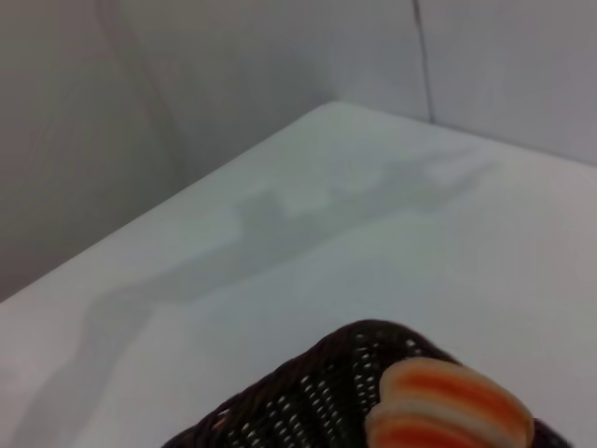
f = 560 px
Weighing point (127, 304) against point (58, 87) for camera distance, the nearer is point (127, 304).
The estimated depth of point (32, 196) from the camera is 74 cm.
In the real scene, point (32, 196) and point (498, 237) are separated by 59 cm, point to point.
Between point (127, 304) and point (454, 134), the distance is 38 cm.
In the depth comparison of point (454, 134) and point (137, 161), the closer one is point (454, 134).
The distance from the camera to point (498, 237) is 47 cm.
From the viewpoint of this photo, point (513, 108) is 53 cm away.
